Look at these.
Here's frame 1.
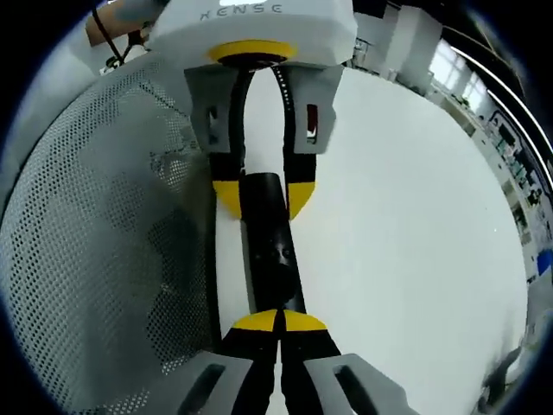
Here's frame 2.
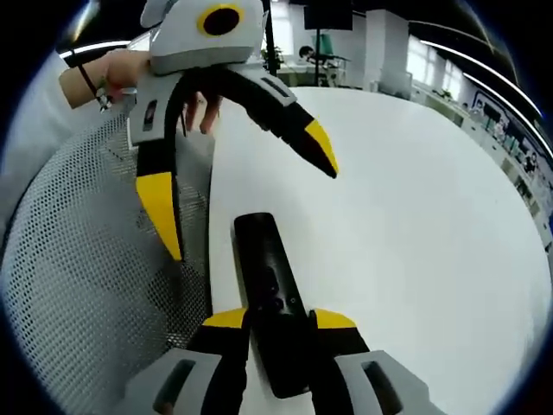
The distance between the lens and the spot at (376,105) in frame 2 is 17.8 in.
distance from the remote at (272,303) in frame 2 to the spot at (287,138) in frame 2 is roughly 4.8 in
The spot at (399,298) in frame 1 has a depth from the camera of 6.3 in.
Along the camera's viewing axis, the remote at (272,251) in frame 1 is 6.4 in out.
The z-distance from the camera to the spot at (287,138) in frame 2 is 5.1 in.
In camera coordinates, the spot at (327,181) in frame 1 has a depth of 8.6 in.
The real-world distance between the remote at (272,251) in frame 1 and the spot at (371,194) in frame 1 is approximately 6.0 in.
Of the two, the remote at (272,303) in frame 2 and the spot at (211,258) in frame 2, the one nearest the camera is the remote at (272,303) in frame 2.
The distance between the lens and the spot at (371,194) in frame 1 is 8.5 in.
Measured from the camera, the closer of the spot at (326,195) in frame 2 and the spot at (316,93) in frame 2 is the spot at (326,195) in frame 2.
